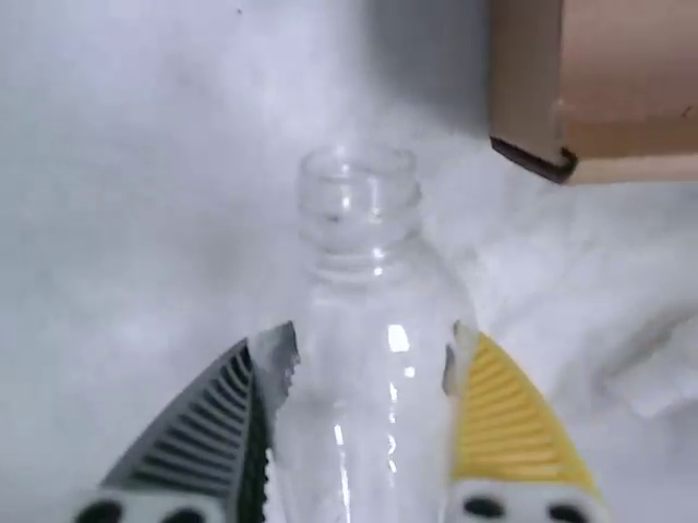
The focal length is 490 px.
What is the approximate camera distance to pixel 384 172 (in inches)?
5.49

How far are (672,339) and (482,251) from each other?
0.234 feet

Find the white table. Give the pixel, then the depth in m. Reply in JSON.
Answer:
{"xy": [131, 165], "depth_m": 0.145}

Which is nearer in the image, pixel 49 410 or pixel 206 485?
pixel 206 485

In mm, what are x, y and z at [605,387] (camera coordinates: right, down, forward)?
(87, 42, 169)

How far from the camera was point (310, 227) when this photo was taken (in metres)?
0.140

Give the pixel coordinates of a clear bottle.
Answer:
[364, 316]

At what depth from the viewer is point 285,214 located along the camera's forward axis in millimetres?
150

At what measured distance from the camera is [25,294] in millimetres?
159

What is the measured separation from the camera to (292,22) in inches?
5.24

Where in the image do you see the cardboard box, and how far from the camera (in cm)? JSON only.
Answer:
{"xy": [610, 87], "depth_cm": 13.6}

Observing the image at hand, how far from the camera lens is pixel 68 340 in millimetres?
164

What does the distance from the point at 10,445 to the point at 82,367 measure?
0.148 feet

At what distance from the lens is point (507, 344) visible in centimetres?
16.4

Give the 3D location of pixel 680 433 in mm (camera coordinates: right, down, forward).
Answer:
(117, 61, 175)

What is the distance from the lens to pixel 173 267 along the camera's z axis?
0.155 m

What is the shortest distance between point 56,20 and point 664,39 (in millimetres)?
164

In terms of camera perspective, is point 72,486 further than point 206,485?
Yes

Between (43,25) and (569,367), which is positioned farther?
(569,367)

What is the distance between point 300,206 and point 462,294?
58mm
